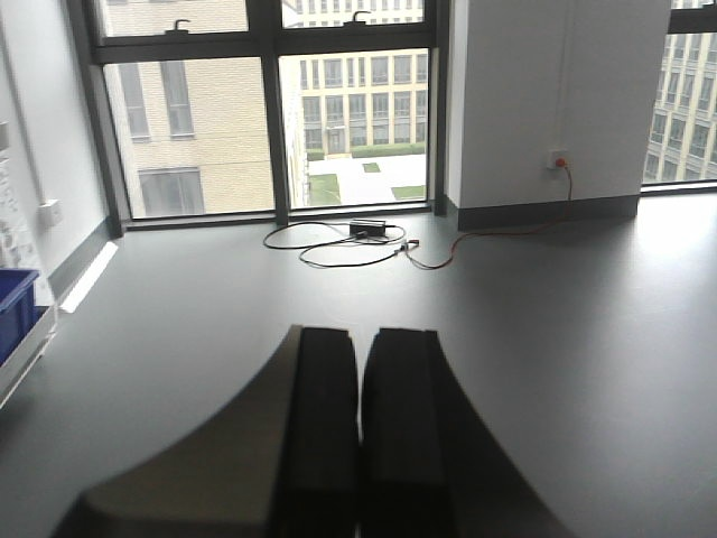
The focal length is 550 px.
Compute the depth difference, the spot at [512, 137] minus the spot at [109, 390].
A) 0.93 metres
B) 1.53 metres
C) 0.56 metres
D) 0.34 metres
=> A)
In three-dimensional space, how far apart are the spot at [109, 390] and the spot at [512, 137]?
A) 0.56 metres
B) 1.93 metres
C) 1.04 metres
D) 3.60 metres
=> B)
How far is the spot at [441, 283] from where the picture was taken?
A) 2.13 metres
B) 1.49 metres
C) 1.04 metres
=> A)
Which is closer to where the photo was taken from, the spot at [407, 475] or the spot at [506, 158]?
A) the spot at [407, 475]
B) the spot at [506, 158]
=> A)
Tell me the distance from the camera to the spot at [653, 369].
A) 3.45 metres
B) 1.57 metres
=> B)
Can you estimate how far the spot at [653, 369] is from the spot at [407, 475]?
A) 1.75 metres
B) 0.81 metres
C) 0.37 metres
D) 3.79 metres
=> A)
How far away does the spot at [290, 80] sit from the point where this was shot?
A) 1.45 metres
B) 9.09 metres
C) 4.93 metres
D) 2.67 metres
=> D)
